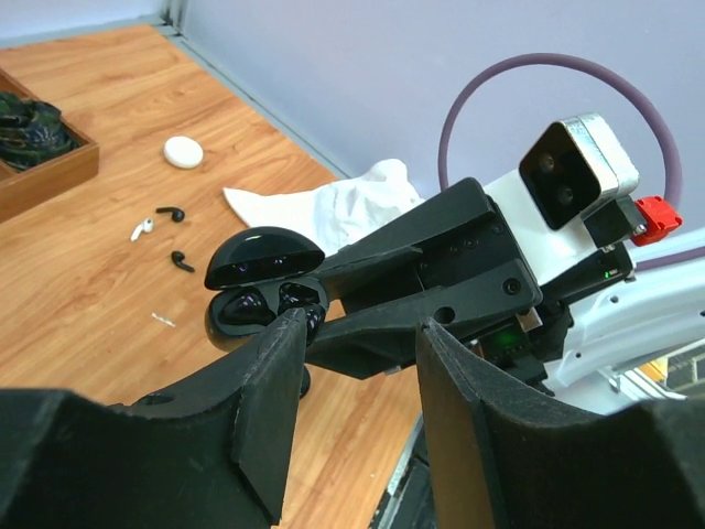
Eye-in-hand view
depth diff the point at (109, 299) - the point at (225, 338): 27.8 centimeters.
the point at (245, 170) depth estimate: 62.6 centimeters.
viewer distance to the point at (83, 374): 38.6 centimeters.
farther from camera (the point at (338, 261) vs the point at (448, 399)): The point at (338, 261).
